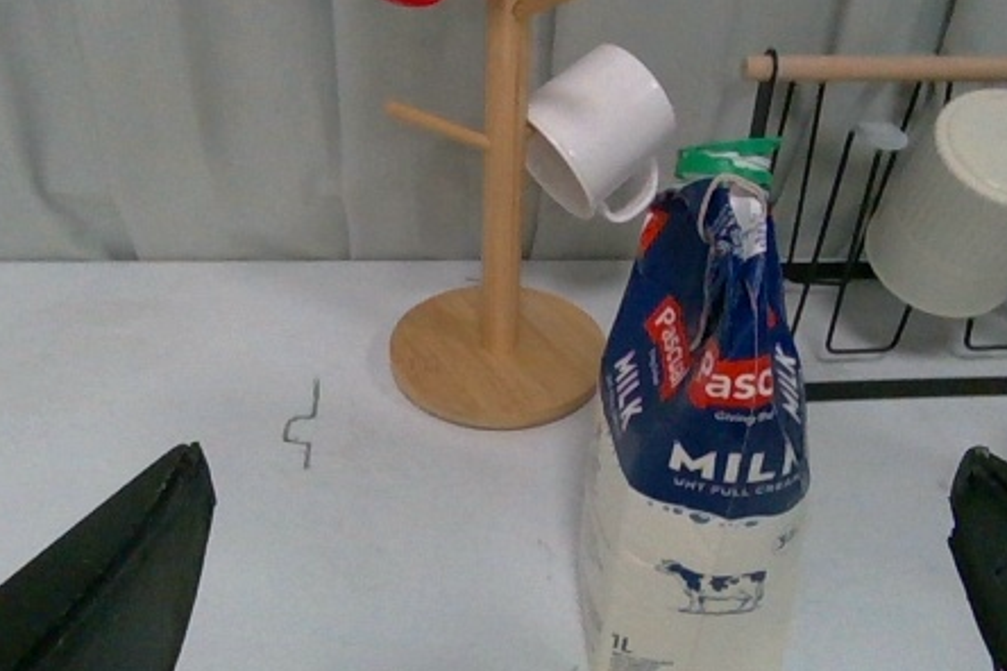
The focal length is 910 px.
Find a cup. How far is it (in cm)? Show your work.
Pixel: (602, 119)
Edge pixels: (547, 193), (656, 84)
Apparent size = √((656 − 547)² + (193 − 84)²) = 154 px
Actual size ≈ 8.2 cm
Depth = focal length × actual size / apparent size = 910 × 8.2 / 154 = 48.5 cm
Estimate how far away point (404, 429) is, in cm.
47.4
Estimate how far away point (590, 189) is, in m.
0.451
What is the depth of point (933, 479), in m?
0.450
